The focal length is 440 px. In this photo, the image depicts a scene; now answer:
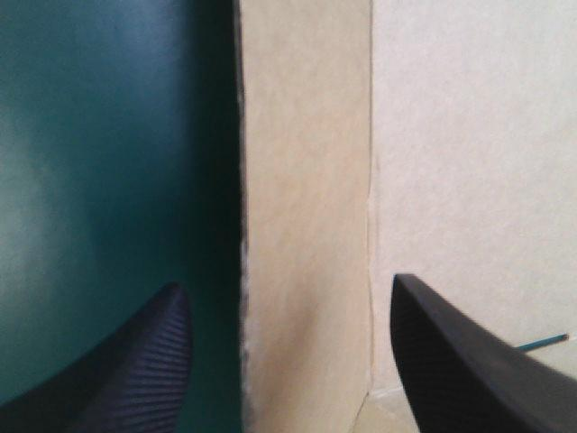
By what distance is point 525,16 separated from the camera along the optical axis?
0.209 meters

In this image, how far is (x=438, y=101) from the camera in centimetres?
20.7

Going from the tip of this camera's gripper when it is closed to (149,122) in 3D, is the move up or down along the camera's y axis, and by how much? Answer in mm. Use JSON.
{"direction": "up", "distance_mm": 59}

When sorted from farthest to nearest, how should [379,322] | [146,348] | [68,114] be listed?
[379,322] > [68,114] > [146,348]

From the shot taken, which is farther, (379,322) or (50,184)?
(379,322)

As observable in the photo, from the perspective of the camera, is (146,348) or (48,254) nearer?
(146,348)

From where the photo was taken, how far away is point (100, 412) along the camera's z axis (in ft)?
0.214

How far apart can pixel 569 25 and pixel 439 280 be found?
0.140 m

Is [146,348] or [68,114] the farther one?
[68,114]

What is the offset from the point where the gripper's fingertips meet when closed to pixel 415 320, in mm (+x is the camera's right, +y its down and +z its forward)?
(27, -3, -20)

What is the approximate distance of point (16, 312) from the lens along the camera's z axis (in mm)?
171

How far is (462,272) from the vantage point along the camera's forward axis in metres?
0.230

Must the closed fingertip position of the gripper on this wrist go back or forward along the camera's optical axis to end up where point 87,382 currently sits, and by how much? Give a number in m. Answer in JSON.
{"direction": "back", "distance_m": 0.047}

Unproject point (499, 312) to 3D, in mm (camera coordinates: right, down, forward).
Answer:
(116, 64, 243)

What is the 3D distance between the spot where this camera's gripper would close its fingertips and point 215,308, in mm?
76

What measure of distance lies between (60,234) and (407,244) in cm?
15.3

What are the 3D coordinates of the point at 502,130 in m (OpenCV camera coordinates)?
(0.107, -0.031, 0.221)

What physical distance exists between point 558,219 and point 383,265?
0.348 ft

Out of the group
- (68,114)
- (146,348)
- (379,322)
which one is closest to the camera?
(146,348)

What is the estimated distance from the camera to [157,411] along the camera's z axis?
92 millimetres

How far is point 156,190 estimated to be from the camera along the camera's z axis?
172 mm

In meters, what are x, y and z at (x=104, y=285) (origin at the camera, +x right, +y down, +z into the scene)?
(-0.070, 0.035, 0.174)

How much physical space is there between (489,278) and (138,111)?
0.628 ft

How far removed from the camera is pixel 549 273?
247 mm

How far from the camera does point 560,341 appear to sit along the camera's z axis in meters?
0.260

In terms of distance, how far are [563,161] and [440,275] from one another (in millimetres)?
89

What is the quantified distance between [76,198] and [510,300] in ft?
0.723
